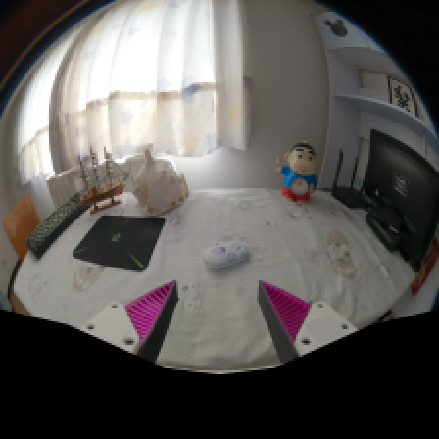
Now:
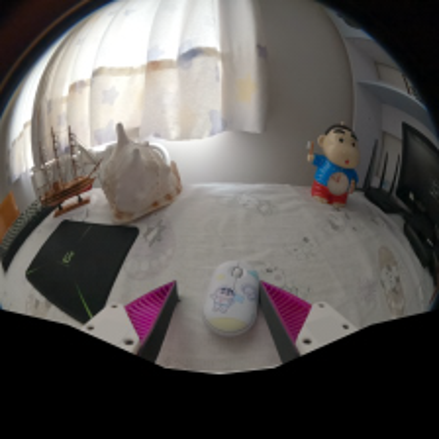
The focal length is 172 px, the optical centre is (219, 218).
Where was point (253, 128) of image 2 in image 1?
[240, 146]
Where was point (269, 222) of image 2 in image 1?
[245, 213]
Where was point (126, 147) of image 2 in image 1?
[154, 167]
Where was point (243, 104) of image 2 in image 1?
[233, 127]
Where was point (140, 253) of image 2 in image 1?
[168, 231]
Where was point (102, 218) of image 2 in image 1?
[136, 213]
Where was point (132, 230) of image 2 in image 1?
[160, 219]
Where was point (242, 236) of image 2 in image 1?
[227, 221]
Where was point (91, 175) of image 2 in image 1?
[122, 183]
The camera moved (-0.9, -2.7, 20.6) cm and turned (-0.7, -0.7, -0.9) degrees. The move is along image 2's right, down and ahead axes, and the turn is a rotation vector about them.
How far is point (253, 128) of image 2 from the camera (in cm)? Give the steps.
Match in image 1: (240, 146)
Lens distortion: too large to triangulate
Depth ≈ 52.5 cm
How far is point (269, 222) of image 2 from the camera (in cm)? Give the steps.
Match in image 1: (245, 213)
Lens distortion: small
Corrected for the turn = (245, 213) rotated by (0.7, 0.7, 0.9) degrees = (247, 211)
Shift in x = 247 − 269 = -22 px
Pixels from centre = 247 − 219 = 28 px
Depth = (focal length × move right − pixels from centre × move ahead) ÷ shift = (172 × (-0.9) − 28 × 20.6) ÷ (-22) = (-154.8 − 576.8) ÷ (-22) = -731.6 ÷ (-22) = 33.3 cm
